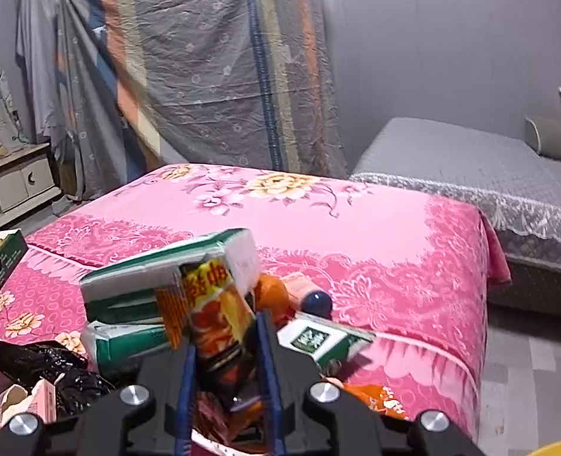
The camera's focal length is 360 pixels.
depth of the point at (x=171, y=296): 124 mm
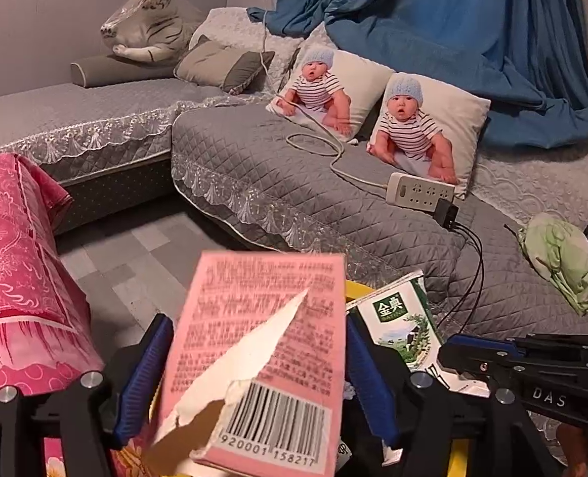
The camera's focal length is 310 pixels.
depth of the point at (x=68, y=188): 818 mm
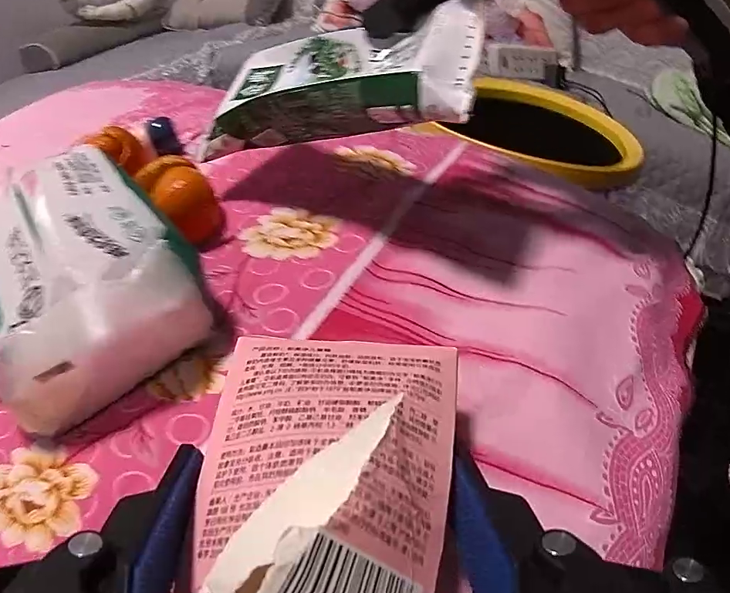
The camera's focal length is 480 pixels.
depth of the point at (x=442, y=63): 170 mm
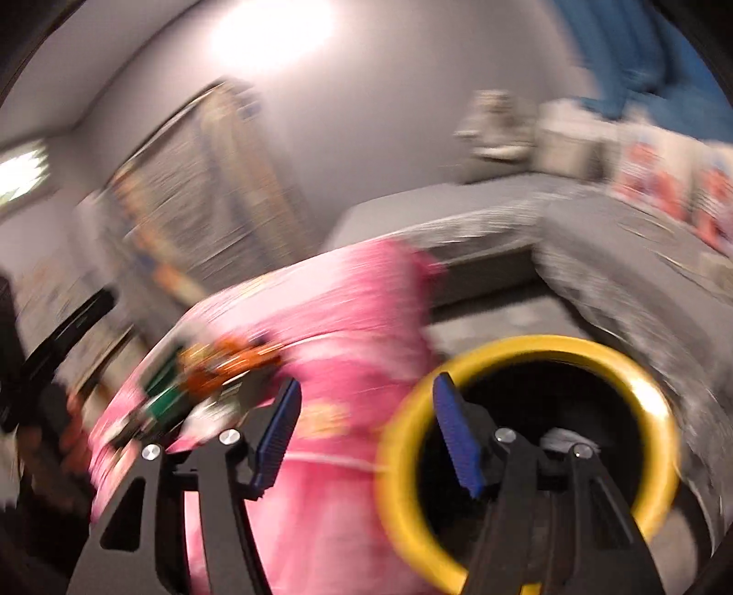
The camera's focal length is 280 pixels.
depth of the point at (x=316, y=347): 367 mm
